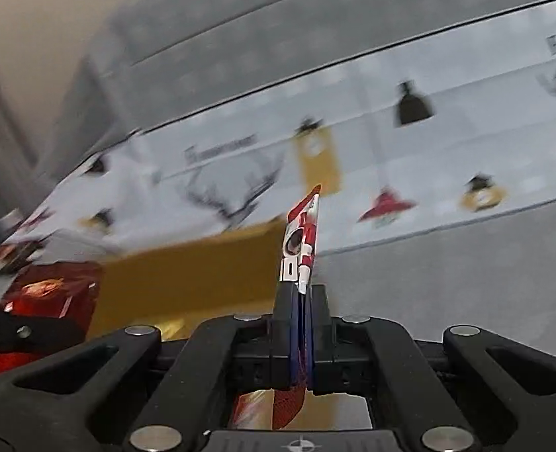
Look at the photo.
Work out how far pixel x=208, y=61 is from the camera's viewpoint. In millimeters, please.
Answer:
It's about 798 mm away.
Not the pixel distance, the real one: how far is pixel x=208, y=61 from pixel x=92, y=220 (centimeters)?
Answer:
They're about 32.5 cm apart.
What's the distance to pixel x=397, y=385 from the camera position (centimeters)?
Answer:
Roughly 7.3 cm.
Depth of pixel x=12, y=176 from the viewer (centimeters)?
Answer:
It's roughly 112.4 cm from the lens.
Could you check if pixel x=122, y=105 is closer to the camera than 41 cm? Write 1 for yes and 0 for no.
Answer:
0
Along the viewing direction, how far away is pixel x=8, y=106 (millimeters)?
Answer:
The camera is 1146 mm from pixel x=8, y=106.
